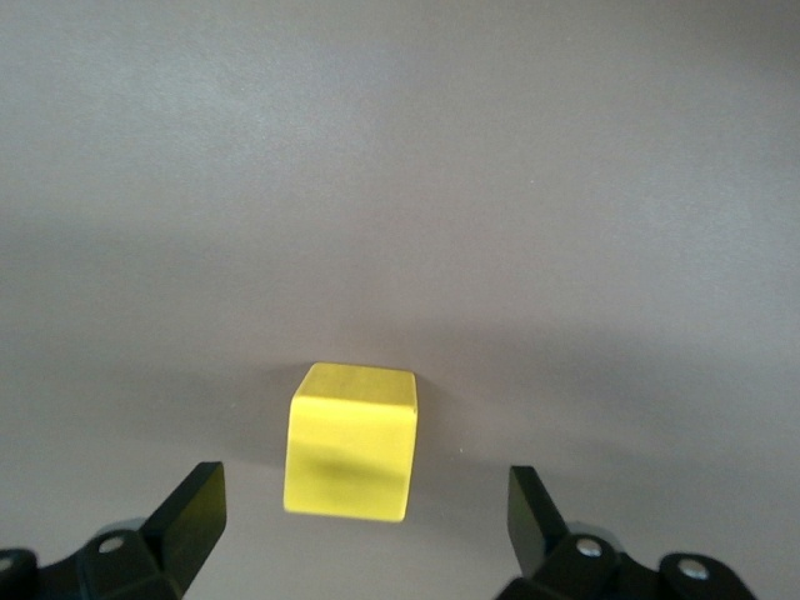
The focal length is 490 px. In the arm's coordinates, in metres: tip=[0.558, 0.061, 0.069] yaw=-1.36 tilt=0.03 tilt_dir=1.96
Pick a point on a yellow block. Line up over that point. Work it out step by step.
Yellow block: pixel (354, 413)
Where the gripper would land: (375, 452)
Offset right in the picture ≈ -0.008 m
Offset up in the picture ≈ 0.014 m
Picture right, in the arm's axes = (cos(yaw), sin(yaw)) = (cos(-1.36), sin(-1.36)) = (0.209, -0.978)
Picture up, in the arm's axes = (-sin(yaw), cos(yaw)) = (0.978, 0.209)
Move = offset right · picture right + offset up · picture up = -0.008 · (0.209, -0.978) + 0.014 · (0.978, 0.209) = (0.012, 0.011) m
New position = tip + move = (0.558, 0.061) + (0.012, 0.011) = (0.570, 0.072) m
Length of the move = √(0.012² + 0.011²) = 0.016 m
Already lined up (within 0.02 m)? 0.016 < 0.02, so yes
